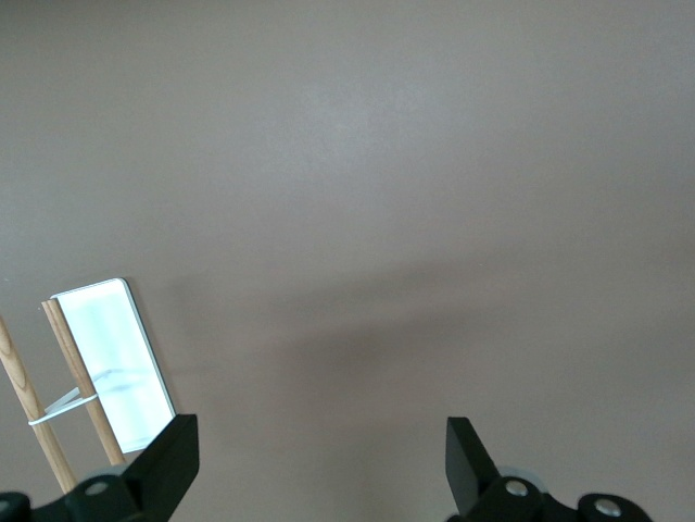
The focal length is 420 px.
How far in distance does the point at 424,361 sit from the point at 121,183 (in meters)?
0.448

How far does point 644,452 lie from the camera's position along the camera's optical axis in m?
0.564

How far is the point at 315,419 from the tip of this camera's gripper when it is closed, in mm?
438

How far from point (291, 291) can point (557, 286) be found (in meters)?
0.336

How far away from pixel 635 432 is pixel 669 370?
9.5cm

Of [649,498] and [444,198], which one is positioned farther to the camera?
[649,498]

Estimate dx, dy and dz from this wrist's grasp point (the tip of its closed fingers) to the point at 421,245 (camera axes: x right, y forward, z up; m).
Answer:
(0.098, 0.359, 0.088)

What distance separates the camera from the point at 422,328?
54.3 centimetres

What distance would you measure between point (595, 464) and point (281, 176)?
569 millimetres

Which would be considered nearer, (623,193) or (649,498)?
(623,193)

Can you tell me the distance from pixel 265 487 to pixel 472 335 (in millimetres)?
365

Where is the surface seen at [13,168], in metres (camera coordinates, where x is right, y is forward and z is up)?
(-0.425, 0.526, 0.123)

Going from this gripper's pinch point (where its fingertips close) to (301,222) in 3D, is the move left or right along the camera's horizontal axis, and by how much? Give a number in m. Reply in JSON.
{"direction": "left", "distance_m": 0.051}

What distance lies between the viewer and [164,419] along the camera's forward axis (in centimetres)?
58.3

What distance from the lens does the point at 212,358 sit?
0.564 m

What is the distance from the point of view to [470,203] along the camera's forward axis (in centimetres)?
51.1

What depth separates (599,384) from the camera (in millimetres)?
548

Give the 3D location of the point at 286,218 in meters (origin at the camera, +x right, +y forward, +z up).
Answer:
(-0.080, 0.524, 0.059)

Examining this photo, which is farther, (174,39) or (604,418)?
(604,418)

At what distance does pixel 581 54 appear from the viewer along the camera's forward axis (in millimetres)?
474

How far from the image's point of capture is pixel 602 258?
0.517m

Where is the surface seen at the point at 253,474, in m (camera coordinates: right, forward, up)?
(-0.139, 0.596, -0.297)

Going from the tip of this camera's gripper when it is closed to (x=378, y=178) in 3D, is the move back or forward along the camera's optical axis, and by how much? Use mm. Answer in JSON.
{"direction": "forward", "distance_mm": 346}

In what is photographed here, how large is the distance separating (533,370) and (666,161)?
0.973 ft

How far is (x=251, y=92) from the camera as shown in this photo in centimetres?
49.7
